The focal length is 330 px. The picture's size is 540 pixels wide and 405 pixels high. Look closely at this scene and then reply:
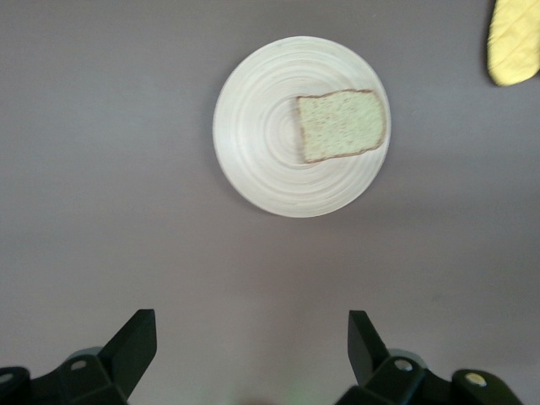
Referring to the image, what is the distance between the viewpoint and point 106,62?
1.831 ft

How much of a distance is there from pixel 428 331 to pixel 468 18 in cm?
60.5

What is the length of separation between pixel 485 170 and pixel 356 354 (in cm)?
62.5

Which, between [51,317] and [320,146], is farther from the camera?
[51,317]

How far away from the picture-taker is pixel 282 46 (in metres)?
0.533

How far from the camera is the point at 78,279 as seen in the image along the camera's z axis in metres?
0.635

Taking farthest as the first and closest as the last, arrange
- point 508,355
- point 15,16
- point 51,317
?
point 508,355
point 51,317
point 15,16

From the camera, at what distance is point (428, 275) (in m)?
0.661

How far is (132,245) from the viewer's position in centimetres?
62.5

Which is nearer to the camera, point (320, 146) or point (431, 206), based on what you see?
point (320, 146)

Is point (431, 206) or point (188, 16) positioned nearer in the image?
point (188, 16)

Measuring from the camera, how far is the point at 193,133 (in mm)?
591

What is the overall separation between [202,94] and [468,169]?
0.516 m

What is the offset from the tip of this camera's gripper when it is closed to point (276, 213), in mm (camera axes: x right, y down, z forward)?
(17, -50, 430)

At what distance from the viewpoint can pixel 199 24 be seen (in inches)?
21.79

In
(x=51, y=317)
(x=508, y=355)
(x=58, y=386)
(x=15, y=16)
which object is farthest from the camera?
(x=508, y=355)

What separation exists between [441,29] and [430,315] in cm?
54.9

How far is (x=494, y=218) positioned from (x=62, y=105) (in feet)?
2.742

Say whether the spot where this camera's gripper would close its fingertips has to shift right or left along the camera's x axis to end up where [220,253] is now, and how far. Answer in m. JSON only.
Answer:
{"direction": "left", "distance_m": 0.091}

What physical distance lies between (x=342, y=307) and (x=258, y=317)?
0.569ft

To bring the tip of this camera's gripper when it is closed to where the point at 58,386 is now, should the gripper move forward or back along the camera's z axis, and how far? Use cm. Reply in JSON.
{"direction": "back", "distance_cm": 6.4}

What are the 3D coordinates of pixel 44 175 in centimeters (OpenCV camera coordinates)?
(-41.8, -5.5, 59.3)

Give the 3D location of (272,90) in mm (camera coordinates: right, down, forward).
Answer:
(-1, -200, 567)

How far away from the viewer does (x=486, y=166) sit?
620 mm

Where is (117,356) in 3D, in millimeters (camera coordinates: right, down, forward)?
(-56, 54, 116)

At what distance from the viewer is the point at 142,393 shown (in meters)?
0.691

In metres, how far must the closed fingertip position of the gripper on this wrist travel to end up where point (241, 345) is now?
0.563
